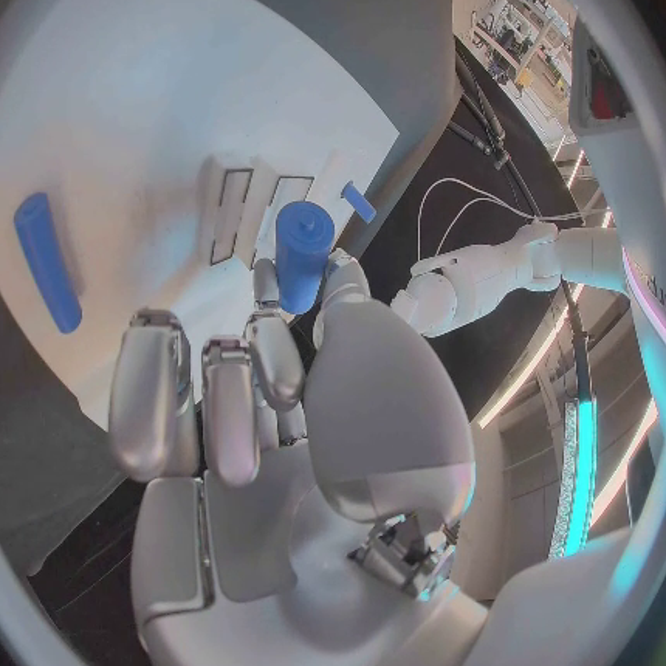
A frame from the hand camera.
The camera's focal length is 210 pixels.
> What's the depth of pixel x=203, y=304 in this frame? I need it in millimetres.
Approximately 159mm
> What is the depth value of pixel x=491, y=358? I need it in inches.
Approximately 34.3in
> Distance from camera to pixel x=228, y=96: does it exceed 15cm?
No
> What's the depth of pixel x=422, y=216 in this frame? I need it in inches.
Approximately 23.9in
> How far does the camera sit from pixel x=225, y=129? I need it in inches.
Approximately 3.0in
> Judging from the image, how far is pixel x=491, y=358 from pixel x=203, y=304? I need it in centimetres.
Approximately 115.2cm
